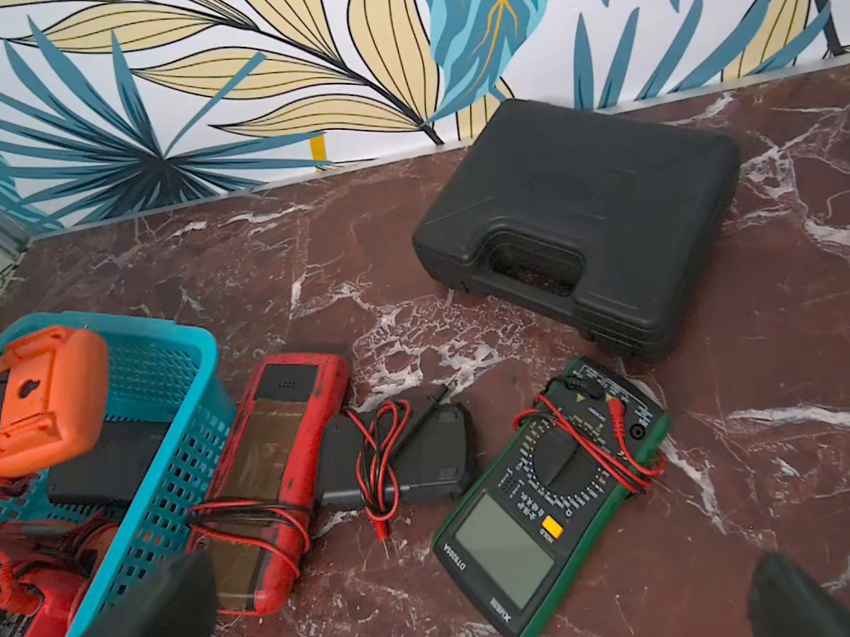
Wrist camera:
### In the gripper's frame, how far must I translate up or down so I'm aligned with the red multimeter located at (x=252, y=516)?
Shift 25.0 cm down.

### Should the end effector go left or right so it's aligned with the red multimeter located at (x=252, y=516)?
From what I can see, left.

